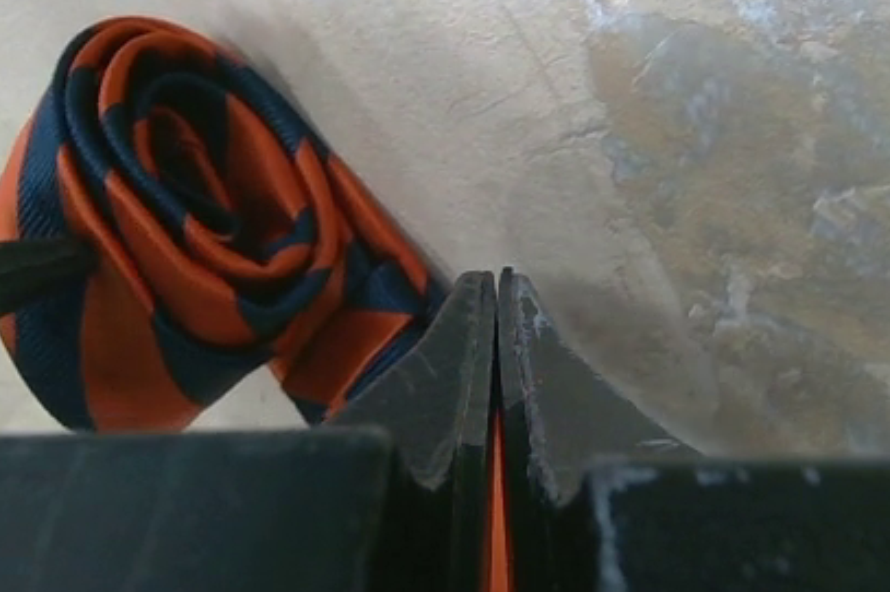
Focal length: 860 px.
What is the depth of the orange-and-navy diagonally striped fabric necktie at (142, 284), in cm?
16.7
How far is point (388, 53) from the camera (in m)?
0.167
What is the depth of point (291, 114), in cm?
17.6
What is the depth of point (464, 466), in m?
0.075
